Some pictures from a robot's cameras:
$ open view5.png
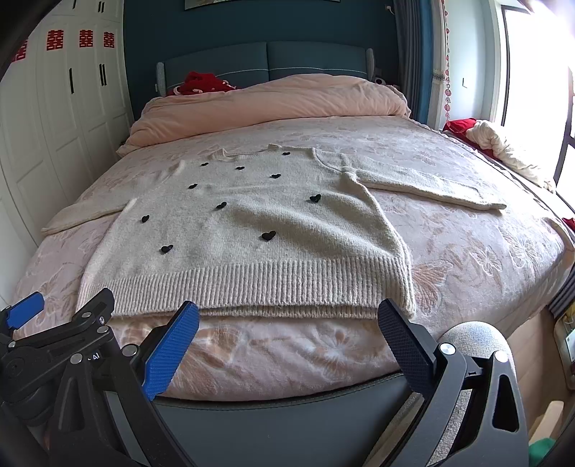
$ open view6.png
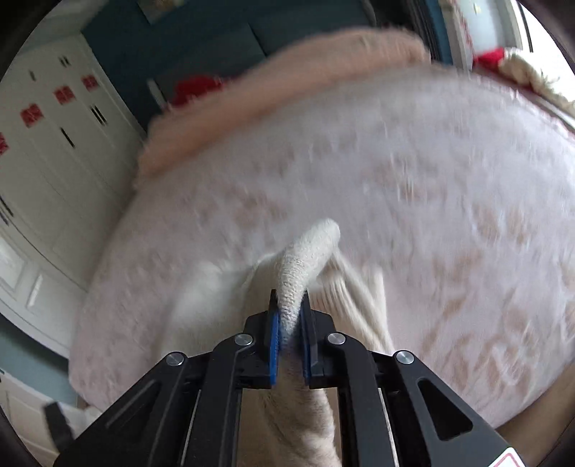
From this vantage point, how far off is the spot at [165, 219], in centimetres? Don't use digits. fifty-six centimetres
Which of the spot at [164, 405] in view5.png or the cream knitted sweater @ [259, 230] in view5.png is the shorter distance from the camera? the spot at [164, 405] in view5.png
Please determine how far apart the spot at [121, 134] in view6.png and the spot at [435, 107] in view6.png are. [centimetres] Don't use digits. two hundred fourteen centimetres
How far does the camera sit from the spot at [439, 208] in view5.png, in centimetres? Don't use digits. thirty centimetres
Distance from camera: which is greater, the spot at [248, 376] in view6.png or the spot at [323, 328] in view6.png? the spot at [323, 328] in view6.png
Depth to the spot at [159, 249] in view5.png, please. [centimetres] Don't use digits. twenty-six centimetres
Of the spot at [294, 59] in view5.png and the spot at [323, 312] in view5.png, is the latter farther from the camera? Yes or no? no
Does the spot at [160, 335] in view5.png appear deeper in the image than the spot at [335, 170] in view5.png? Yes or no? no
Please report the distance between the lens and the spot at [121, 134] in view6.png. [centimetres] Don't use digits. one hundred thirty-three centimetres
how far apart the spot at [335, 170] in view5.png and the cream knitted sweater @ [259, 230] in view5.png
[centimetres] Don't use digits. twenty-one centimetres
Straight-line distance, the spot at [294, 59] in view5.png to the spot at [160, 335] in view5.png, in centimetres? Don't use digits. two hundred one centimetres
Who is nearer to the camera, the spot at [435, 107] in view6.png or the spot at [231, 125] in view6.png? the spot at [435, 107] in view6.png
